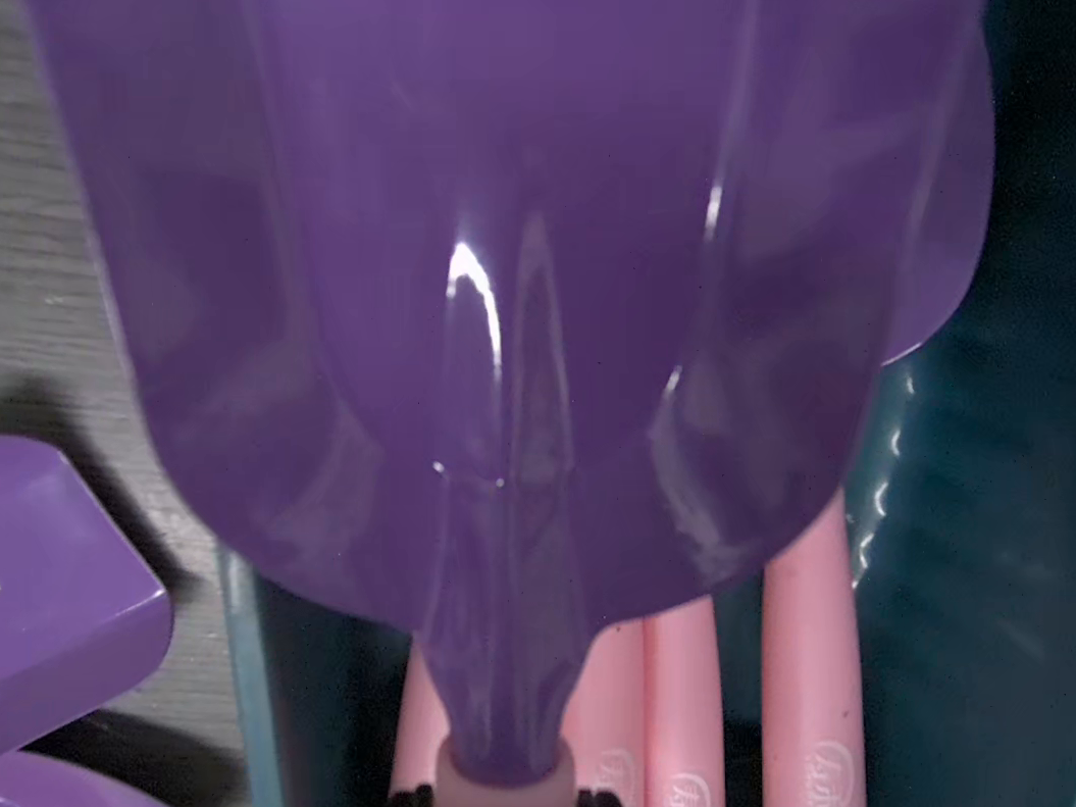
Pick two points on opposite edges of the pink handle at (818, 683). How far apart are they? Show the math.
True size ≈ 2.2 cm
Opposite edges: (763, 685), (860, 682)
Size in pixels = √((860 - 763)² + (685 - 682)²) = 97 px
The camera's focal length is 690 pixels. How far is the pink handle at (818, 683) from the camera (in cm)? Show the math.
Distance = focal length · true size / size in pixels = 690 · 2.2 / 97 = 15.6 cm
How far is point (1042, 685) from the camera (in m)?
0.143
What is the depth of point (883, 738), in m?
0.186
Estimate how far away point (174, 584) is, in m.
0.174
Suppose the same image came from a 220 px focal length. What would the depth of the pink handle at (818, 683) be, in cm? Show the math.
Distance = focal length · true size / size in pixels = 220 · 2.2 / 97 = 5.0 cm
